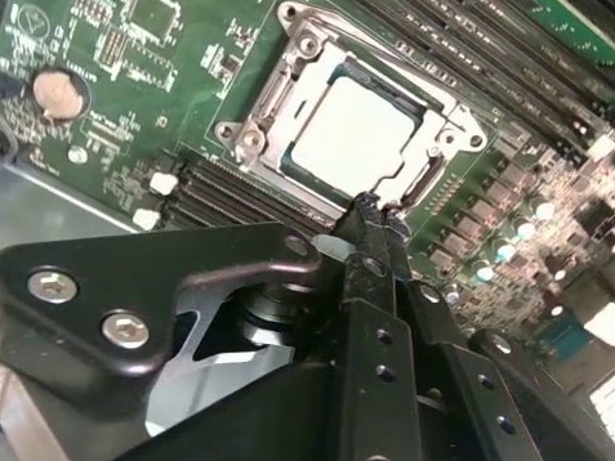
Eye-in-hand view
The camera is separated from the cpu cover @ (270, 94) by 21.3 centimetres.
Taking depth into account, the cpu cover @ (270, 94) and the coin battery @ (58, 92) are 8.8 centimetres apart.
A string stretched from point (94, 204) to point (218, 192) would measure 6.0 centimetres.
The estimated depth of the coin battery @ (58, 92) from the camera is 21.9 centimetres.
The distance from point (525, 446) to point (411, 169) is 16.0 centimetres.
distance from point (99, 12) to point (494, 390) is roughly 20.3 centimetres
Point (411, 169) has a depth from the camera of 22.3 centimetres.
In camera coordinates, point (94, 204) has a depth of 24.6 centimetres.
